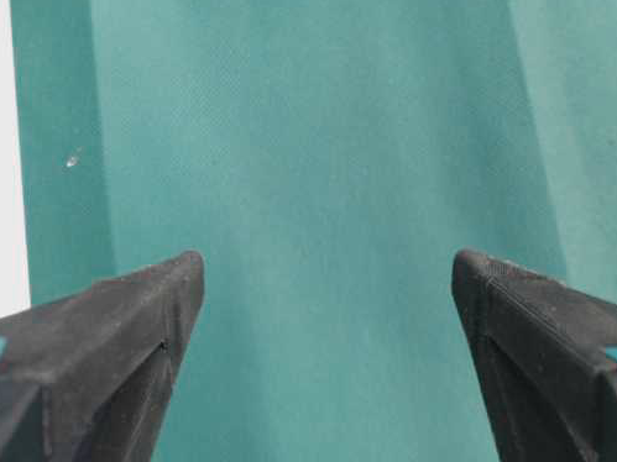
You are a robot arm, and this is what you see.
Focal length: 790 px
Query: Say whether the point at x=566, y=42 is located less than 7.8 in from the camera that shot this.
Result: nope
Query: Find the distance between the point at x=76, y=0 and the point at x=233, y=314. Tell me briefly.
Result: ~5.1 in
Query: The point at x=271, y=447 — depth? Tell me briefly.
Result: Close to 9.4 in.
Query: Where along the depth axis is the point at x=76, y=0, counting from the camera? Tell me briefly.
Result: Estimated at 11.2 in.
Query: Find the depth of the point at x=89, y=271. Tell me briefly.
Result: Approximately 10.2 in.
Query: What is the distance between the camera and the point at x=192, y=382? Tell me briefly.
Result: Approximately 9.7 in.
